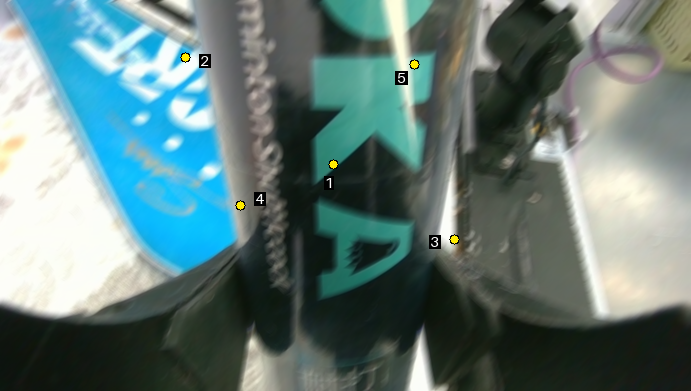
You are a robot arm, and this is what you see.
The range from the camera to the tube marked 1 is 7.2cm.
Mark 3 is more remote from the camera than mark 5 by 30.4cm.
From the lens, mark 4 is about 8.7cm away.
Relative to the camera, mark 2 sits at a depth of 49.5cm.
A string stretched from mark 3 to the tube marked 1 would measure 32.3cm.
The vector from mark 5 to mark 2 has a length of 52.4cm.
